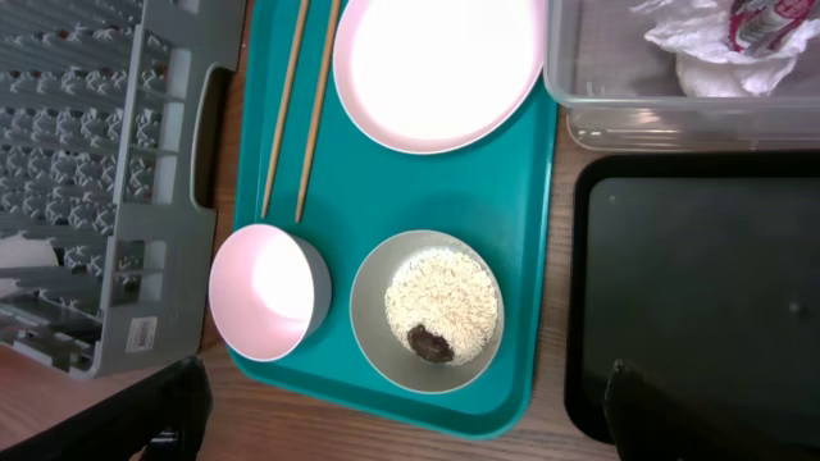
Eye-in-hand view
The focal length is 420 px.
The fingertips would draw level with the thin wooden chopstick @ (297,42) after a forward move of 0.377m.
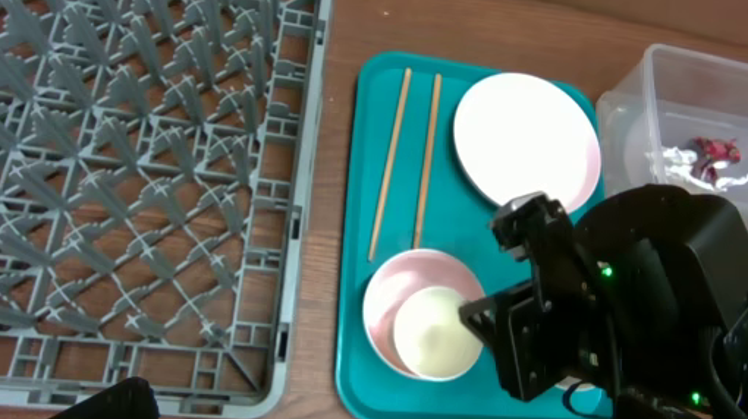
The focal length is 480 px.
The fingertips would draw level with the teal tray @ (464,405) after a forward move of 0.278m.
